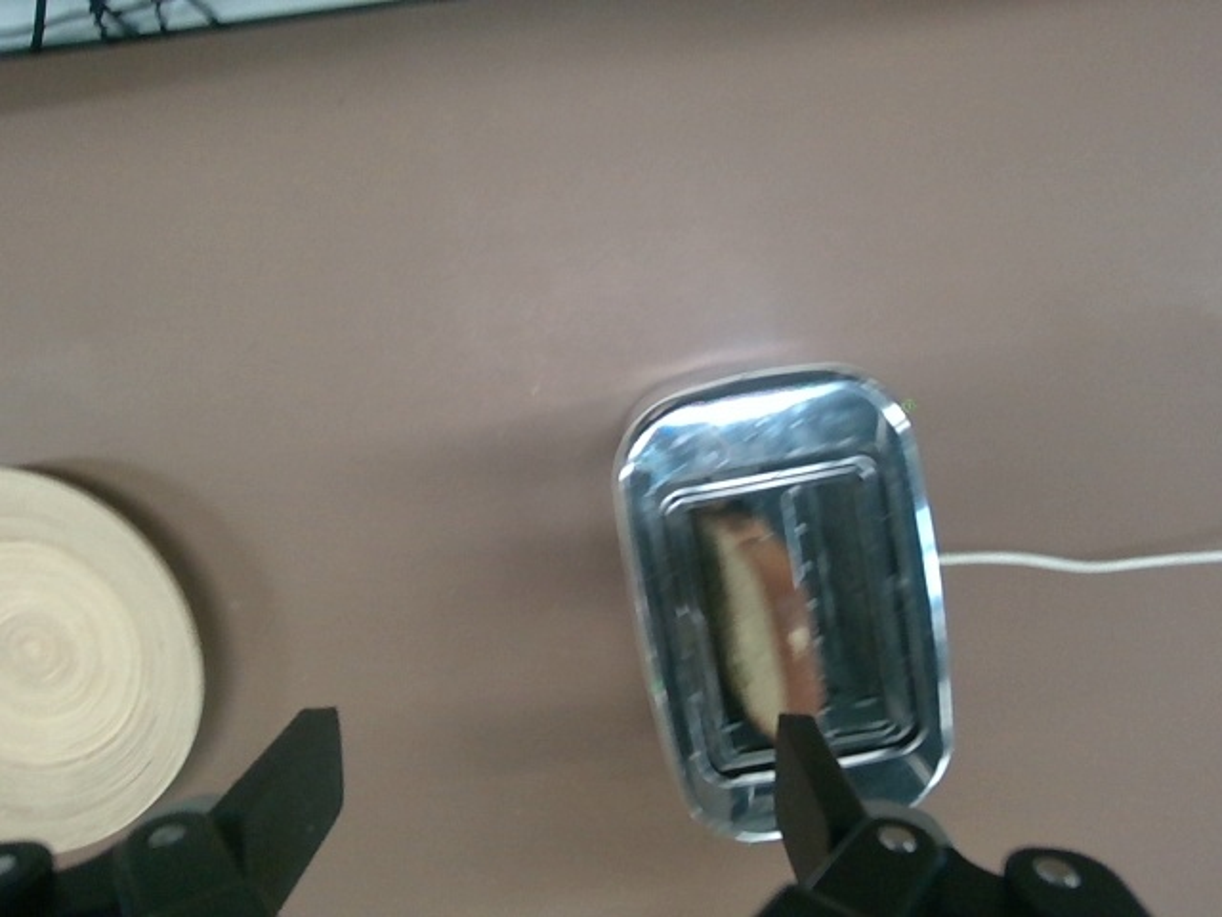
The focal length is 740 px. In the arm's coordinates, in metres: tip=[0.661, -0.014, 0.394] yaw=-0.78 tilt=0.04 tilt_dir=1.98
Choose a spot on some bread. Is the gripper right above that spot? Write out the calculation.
Bread: pixel (755, 616)
Where the gripper would land: (618, 487)
Error right in the image ≈ 0.073 m
Error up in the image ≈ -0.041 m
Image right, in the arm's axes = (cos(yaw), sin(yaw)) = (cos(-0.78), sin(-0.78)) = (0.711, -0.703)
Image up, in the arm's axes = (-sin(yaw), cos(yaw)) = (0.703, 0.711)
Move = error right × image right + error up × image up = 0.073 × (0.711, -0.703) + (-0.041) × (0.703, 0.711) = (0.023, -0.080) m
New position = tip + move = (0.661, -0.014) + (0.023, -0.080) = (0.684, -0.094) m
Distance to move = √(0.023² + (-0.080)²) = 0.083 m
Lined up (within 0.02 m)? 0.083 ≥ 0.02, so no
